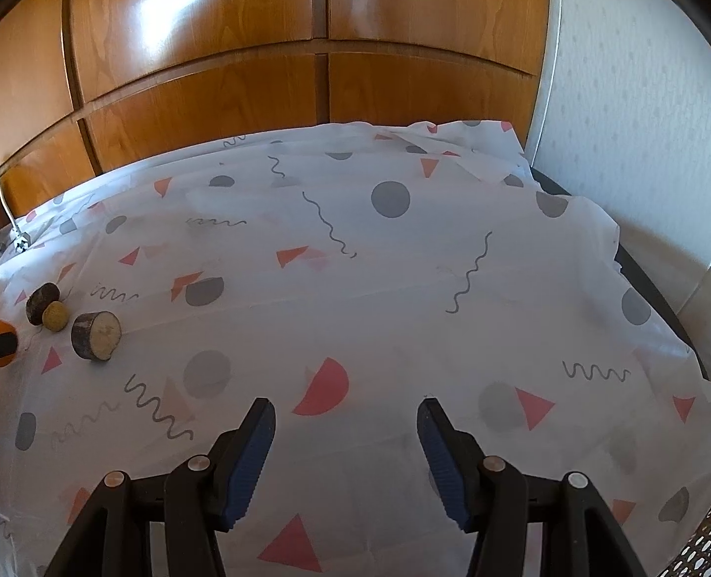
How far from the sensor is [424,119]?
1.395ft

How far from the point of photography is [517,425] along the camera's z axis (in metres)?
0.131

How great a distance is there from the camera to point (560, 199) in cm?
20.0

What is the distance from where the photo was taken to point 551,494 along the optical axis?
2.26 inches

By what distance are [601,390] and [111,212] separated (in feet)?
1.637

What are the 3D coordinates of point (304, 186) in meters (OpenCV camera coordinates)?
(-0.043, -0.088, 0.248)

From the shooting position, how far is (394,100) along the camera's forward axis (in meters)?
0.398

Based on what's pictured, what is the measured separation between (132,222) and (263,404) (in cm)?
29.2

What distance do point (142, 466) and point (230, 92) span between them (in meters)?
0.444

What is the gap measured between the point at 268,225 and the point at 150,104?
1.042 feet

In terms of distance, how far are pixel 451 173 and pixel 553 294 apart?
0.188m

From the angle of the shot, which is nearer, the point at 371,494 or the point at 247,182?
the point at 371,494

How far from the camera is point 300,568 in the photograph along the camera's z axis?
3.18 inches

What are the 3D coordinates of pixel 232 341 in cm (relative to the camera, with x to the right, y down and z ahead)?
(-7.2, 3.0, 16.5)

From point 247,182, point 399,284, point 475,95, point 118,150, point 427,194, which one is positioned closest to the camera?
point 399,284

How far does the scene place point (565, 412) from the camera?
0.134m

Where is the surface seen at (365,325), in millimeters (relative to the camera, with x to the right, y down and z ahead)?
(6, 21, 176)

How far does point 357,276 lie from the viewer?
8.07 inches

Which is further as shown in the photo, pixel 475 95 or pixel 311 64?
pixel 475 95

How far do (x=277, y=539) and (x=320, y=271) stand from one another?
6.47 inches

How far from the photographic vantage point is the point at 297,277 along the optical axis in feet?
0.672

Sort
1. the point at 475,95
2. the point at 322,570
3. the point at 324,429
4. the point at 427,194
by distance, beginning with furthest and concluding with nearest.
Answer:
the point at 475,95, the point at 427,194, the point at 324,429, the point at 322,570

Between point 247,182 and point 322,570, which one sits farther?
point 247,182
